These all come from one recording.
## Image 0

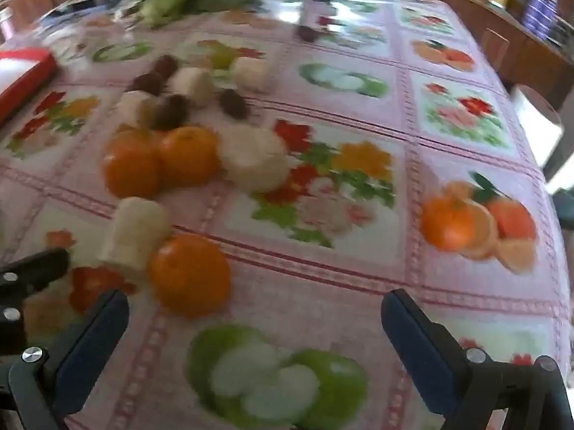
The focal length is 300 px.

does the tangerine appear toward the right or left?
Left.
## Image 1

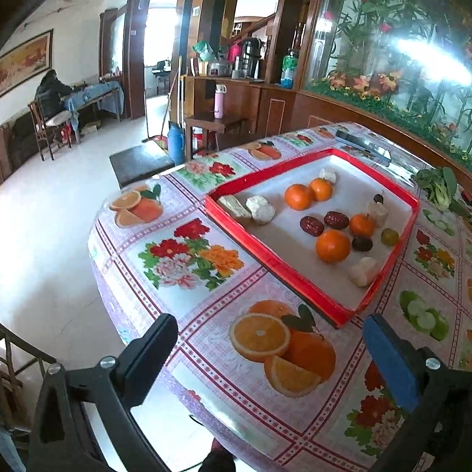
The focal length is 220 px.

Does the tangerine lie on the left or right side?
Right.
